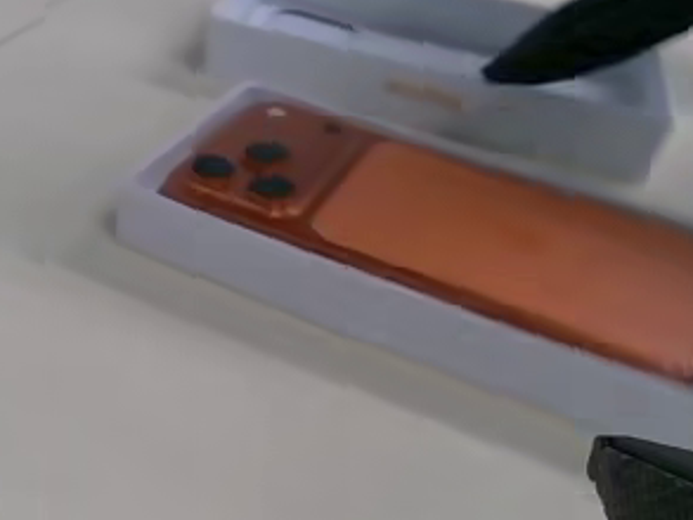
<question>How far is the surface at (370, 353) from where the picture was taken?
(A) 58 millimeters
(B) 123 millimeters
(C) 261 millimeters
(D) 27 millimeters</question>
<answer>C</answer>
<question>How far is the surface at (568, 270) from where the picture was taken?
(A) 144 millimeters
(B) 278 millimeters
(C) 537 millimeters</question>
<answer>B</answer>
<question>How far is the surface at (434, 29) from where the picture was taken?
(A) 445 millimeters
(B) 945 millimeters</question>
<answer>A</answer>
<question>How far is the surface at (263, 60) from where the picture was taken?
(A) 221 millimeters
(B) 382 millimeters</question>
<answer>B</answer>
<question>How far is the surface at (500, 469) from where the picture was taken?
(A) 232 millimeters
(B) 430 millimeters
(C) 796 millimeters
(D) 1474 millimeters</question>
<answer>A</answer>
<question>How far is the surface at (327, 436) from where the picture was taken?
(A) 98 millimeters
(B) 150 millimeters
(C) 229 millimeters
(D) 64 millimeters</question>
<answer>C</answer>
